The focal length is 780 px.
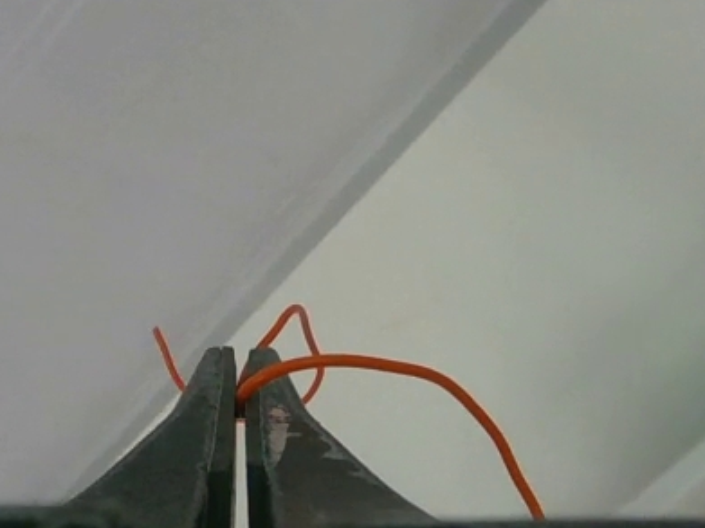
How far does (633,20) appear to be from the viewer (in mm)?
483

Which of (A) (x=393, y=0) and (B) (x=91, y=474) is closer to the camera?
(A) (x=393, y=0)

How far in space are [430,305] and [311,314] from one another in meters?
0.08

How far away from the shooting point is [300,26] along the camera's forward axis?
1.474 feet

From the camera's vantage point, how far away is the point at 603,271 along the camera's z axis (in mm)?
436

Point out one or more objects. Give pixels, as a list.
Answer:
- single orange wire (379, 361)

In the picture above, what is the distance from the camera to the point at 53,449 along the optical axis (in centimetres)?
53.4

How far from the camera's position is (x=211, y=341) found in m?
0.55

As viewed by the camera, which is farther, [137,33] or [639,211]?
[639,211]

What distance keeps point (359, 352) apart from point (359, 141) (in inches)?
5.73

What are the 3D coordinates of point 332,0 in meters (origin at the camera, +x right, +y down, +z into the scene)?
(-0.013, -0.153, 0.453)

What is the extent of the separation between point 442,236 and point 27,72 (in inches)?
10.15

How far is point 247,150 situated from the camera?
1.575 ft

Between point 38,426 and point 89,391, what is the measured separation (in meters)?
0.04

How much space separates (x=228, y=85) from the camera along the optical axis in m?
0.44

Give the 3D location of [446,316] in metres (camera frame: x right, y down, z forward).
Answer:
(0.053, 0.031, 0.468)

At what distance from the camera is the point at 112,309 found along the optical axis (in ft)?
1.61
